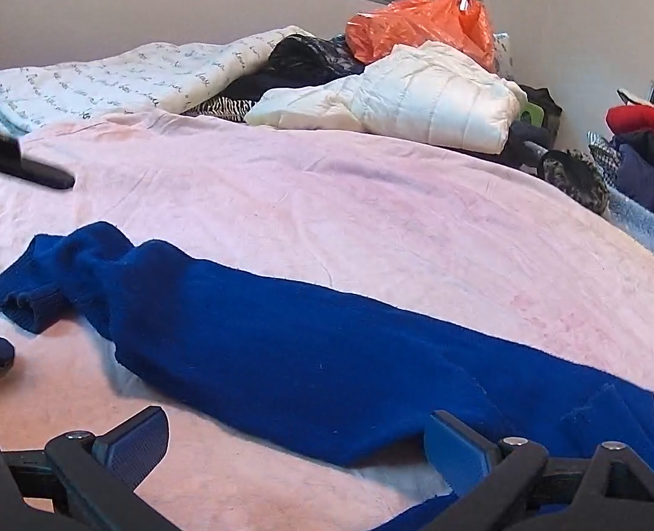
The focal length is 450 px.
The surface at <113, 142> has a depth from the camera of 56 centimetres.
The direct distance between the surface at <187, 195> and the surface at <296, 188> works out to 13 centimetres.
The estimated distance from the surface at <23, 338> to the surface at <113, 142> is 39 centimetres.
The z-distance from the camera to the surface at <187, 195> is 45 centimetres.
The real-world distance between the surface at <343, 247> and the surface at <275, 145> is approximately 28 centimetres.
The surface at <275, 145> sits 64 centimetres from the camera.
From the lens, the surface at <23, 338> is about 25 centimetres away.
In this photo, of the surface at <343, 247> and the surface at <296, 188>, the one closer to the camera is the surface at <343, 247>.
